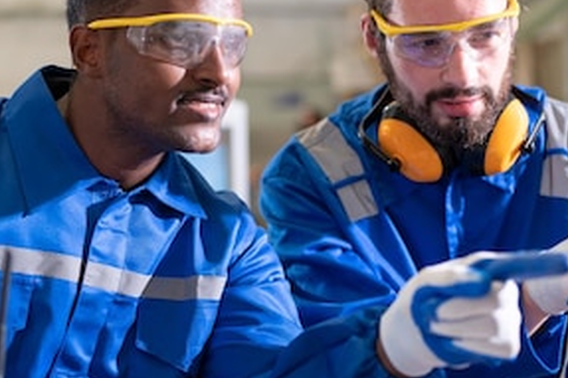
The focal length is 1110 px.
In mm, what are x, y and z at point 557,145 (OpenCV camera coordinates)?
(393, -63, 1600)

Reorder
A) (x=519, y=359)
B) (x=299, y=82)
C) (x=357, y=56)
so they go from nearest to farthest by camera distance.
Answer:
(x=519, y=359)
(x=357, y=56)
(x=299, y=82)

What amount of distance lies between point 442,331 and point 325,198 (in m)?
0.52

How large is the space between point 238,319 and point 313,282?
14 cm

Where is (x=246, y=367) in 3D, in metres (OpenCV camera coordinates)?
(-0.05, 0.24, 1.49)

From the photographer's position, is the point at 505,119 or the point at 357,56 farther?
the point at 357,56

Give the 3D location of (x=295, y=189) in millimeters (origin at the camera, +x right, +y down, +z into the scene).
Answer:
(18, 0, 1674)

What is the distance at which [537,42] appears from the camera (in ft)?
26.9

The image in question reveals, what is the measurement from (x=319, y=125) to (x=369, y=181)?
0.15m

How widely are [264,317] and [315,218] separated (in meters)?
0.19

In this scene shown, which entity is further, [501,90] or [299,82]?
[299,82]

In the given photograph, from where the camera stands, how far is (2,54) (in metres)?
8.69

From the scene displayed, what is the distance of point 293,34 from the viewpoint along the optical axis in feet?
29.3

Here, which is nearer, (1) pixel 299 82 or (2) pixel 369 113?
(2) pixel 369 113

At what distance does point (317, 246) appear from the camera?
1593 millimetres

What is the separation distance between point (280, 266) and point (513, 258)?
2.09 feet

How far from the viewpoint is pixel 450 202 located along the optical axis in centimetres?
161

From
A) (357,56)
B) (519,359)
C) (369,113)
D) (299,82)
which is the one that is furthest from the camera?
(299,82)

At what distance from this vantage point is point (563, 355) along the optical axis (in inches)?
62.4

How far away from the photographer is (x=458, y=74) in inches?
61.1

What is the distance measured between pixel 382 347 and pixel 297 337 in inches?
5.8

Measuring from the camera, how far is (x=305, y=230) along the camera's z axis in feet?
5.37

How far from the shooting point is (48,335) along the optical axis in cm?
140
